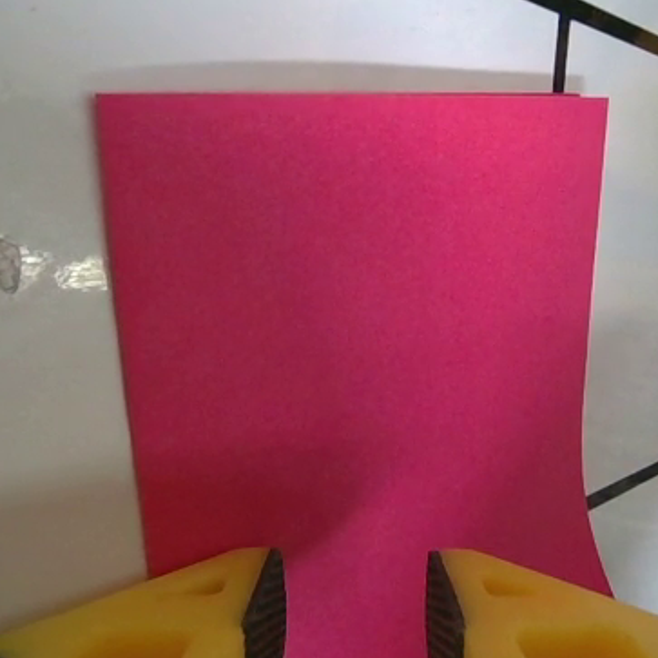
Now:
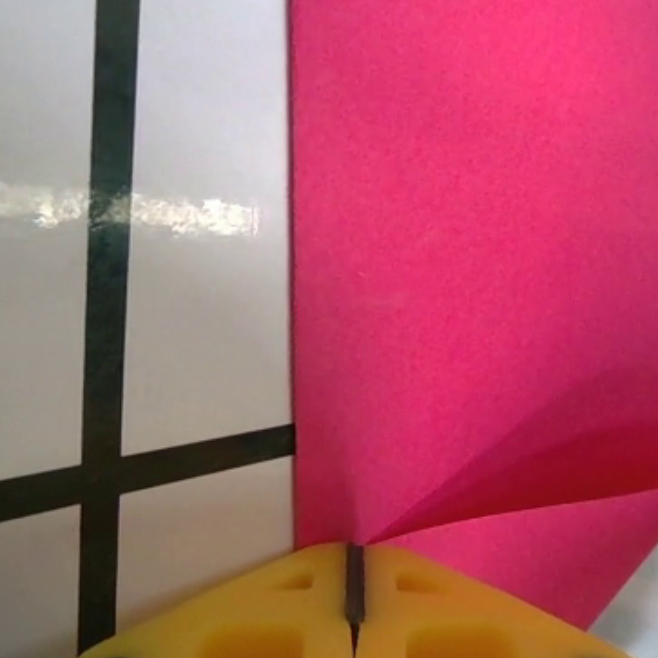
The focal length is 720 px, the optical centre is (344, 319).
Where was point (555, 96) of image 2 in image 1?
[431, 320]
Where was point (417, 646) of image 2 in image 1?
on the gripper
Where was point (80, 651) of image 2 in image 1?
on the gripper
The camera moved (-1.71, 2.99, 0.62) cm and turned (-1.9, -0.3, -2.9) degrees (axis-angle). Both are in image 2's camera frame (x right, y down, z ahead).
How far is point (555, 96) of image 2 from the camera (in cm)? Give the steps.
Match in image 1: (431, 320)
Lens distortion: small
Without the rotation = (431, 320) rotated by (1.9, 0.3, 2.9) degrees = (435, 301)
Disparity in y = 301 - 96 = 205 px
Pixels from centre = 301 - 319 = -18 px
Depth = (focal length × move down - pixels from centre × move ahead) / disparity = (720 × 2.99 - (-18) × 0.62) / 205 = (2152.8 - (-11.16)) / 205 = 2163.96 / 205 = 10.6 cm
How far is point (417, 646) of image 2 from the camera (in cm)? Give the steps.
Match in image 1: it moves with the camera, so can't triangulate
Depth ≈ 7.1 cm
